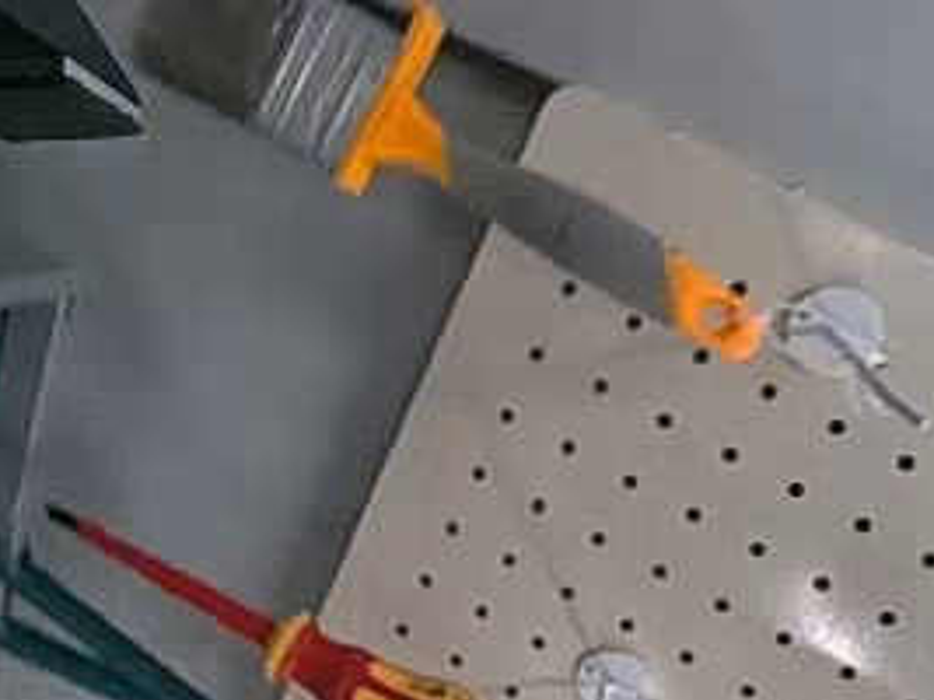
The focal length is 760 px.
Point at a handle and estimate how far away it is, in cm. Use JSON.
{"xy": [554, 218], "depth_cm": 22.7}
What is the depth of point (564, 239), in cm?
23.0
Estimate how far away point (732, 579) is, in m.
0.310
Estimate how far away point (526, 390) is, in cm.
31.1
